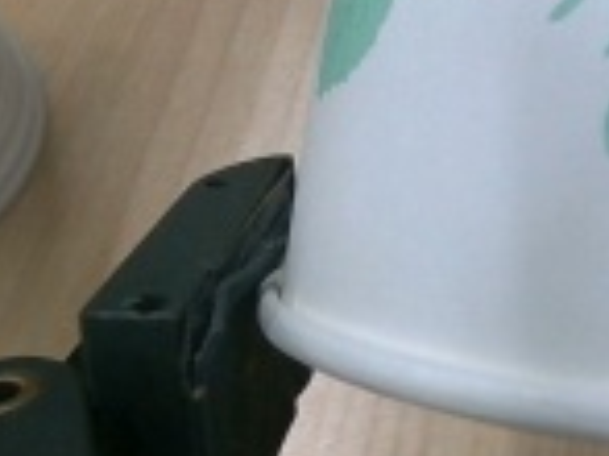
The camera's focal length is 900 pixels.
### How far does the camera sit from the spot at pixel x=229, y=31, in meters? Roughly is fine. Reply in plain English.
The distance between the lens and the spot at pixel x=229, y=31 is 0.23 m.

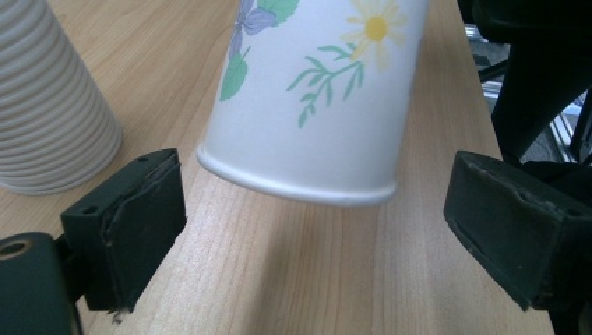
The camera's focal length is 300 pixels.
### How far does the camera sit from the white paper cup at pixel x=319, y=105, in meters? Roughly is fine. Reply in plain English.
The distance between the lens and the white paper cup at pixel x=319, y=105 is 0.08 m.

